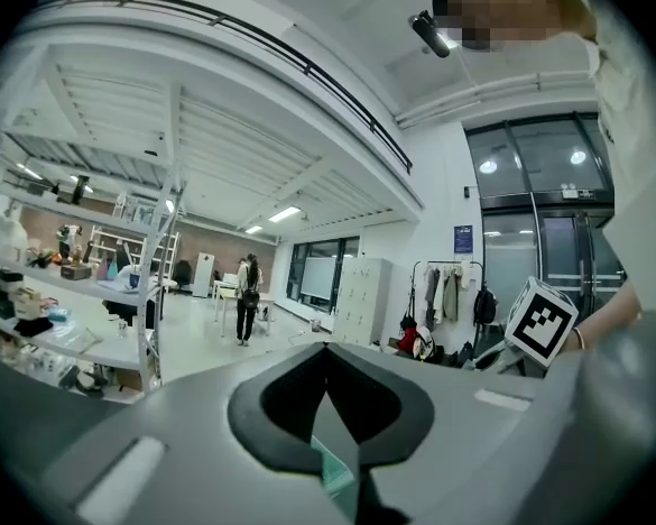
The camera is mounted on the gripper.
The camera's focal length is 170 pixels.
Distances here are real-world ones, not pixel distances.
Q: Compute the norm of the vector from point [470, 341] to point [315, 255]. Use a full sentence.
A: Point [470, 341] and point [315, 255] sit about 4.63 m from each other.
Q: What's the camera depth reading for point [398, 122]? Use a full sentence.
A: Point [398, 122] sits 3.31 m from the camera.
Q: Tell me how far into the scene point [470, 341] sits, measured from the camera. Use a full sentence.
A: Point [470, 341] is at a depth of 1.97 m.
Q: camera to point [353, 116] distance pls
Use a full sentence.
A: From the viewpoint of this photo, point [353, 116] is 1.55 m away.
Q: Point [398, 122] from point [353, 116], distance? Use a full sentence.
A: The segment joining point [398, 122] and point [353, 116] has a length of 2.92 m.
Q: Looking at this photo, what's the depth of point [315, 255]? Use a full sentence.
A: Point [315, 255] lies at roughly 5.56 m from the camera.
